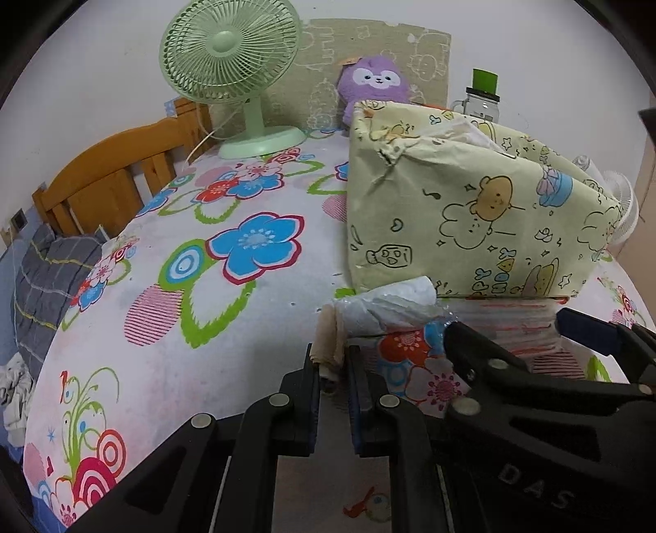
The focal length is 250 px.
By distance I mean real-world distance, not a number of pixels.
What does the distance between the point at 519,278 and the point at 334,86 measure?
1.760ft

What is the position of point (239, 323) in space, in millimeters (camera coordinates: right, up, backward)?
(-56, -23, -147)

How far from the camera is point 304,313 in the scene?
0.150 m

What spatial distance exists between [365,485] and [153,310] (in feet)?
0.578

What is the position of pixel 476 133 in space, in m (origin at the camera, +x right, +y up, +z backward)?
(0.099, 0.103, -0.126)

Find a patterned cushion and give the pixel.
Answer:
(427, 49)

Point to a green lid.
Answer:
(485, 80)

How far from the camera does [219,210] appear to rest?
0.806 ft

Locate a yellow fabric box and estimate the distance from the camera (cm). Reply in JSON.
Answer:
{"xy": [472, 197], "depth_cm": 9.3}

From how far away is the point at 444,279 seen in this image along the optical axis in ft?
0.439

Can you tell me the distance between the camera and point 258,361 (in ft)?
0.424

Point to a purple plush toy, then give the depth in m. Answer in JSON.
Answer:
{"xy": [373, 82], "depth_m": 0.344}

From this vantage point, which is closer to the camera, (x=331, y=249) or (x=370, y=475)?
(x=370, y=475)

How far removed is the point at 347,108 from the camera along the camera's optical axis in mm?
376

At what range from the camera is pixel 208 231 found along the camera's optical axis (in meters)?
0.219

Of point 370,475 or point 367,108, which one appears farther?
point 367,108

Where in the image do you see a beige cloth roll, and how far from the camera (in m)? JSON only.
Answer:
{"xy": [328, 349], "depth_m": 0.106}

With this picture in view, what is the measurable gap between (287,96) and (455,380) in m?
0.594

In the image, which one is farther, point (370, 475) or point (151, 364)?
point (151, 364)

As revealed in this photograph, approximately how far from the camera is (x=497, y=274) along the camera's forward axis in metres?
0.127

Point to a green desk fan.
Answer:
(230, 78)

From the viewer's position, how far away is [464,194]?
92 mm

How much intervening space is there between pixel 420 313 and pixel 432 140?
0.270 ft
